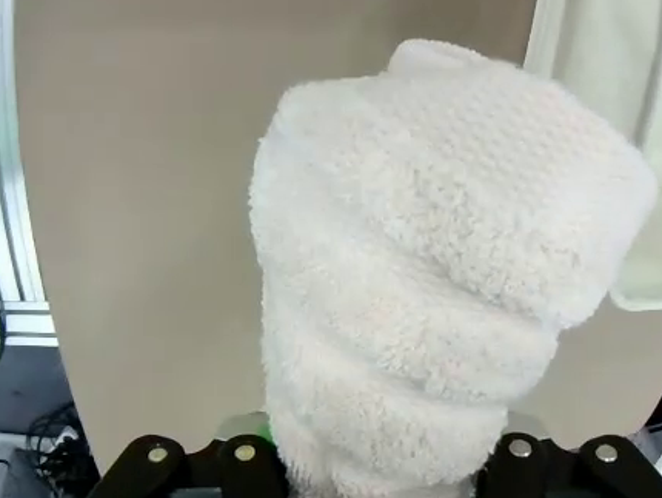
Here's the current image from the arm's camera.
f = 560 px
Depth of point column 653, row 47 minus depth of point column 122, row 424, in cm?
approx. -20.5 centimeters
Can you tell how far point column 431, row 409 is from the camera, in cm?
approx. 9.6 centimeters
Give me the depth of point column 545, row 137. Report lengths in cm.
approx. 8.3 centimeters
